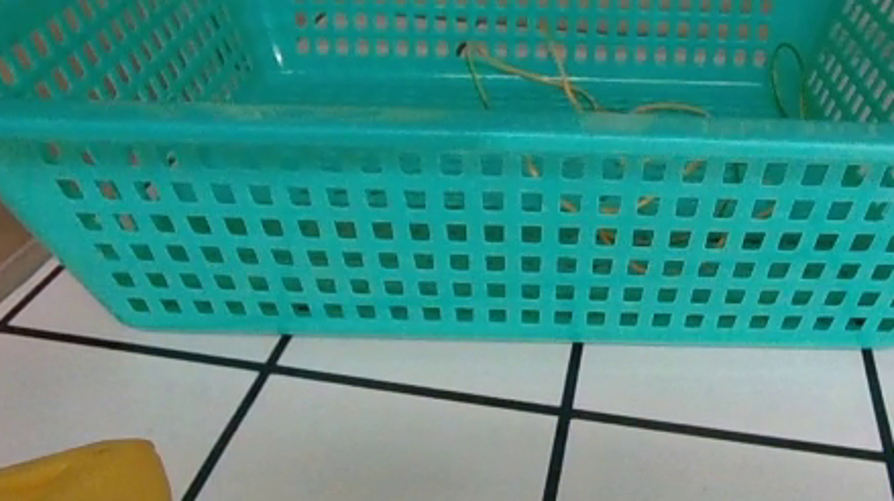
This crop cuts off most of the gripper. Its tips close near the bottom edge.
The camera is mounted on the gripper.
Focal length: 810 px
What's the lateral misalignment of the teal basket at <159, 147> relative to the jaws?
Left: 10.2 cm
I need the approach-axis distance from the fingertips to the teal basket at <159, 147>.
11.8 cm
